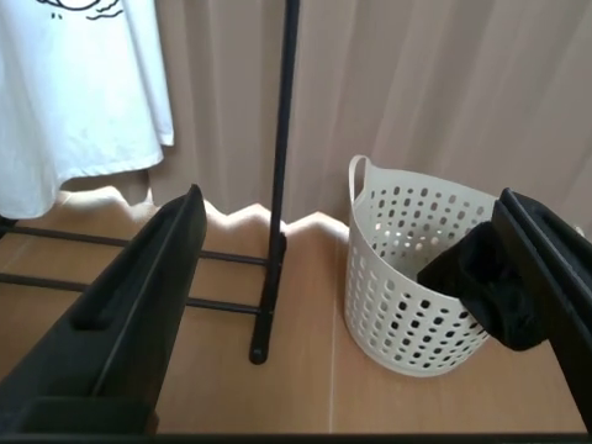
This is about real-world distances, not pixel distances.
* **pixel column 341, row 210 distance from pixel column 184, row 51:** 606 millimetres
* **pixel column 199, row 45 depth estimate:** 894 millimetres
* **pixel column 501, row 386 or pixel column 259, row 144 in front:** pixel column 501, row 386
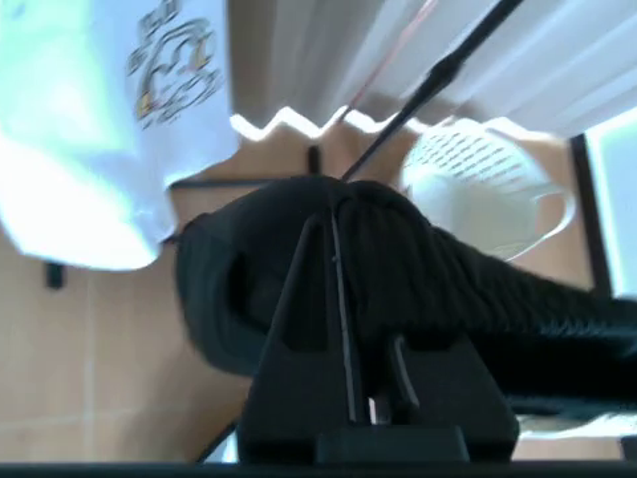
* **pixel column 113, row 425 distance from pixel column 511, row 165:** 1312 millimetres
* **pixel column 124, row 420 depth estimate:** 1144 millimetres
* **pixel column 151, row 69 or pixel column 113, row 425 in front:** pixel column 151, row 69
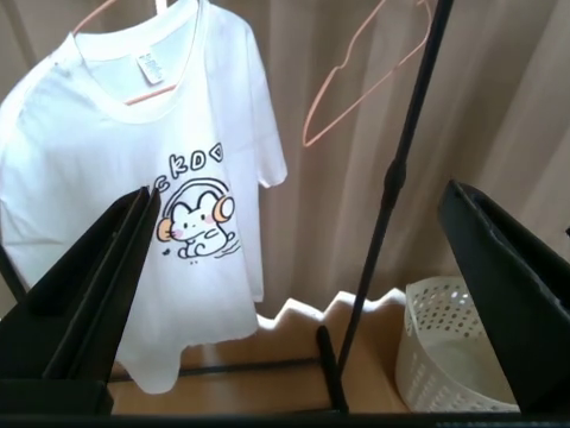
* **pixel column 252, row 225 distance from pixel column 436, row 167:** 516 millimetres
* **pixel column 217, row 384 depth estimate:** 1205 millimetres
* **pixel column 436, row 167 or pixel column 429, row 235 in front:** pixel column 436, row 167
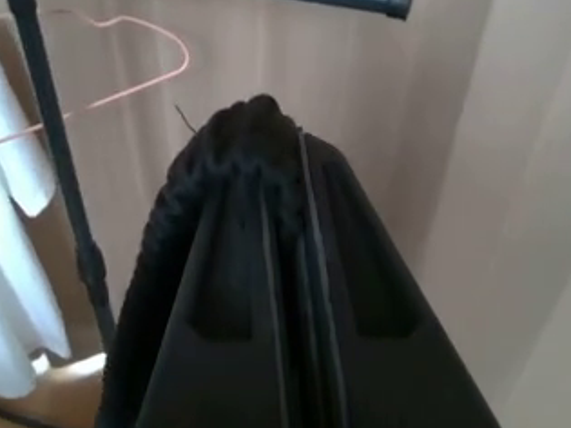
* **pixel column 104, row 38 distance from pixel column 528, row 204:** 597 millimetres
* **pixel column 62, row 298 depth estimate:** 1228 millimetres
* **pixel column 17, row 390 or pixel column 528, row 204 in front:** pixel column 528, row 204
